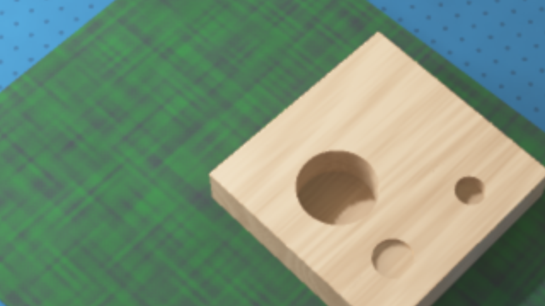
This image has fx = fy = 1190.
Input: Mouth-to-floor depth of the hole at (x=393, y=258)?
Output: 0.003 metres.
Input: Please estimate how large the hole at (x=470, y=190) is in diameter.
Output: 0.017 metres.
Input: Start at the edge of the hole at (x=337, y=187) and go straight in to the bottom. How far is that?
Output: 0.024 metres.
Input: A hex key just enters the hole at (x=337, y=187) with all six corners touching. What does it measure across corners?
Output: 0.044 metres.
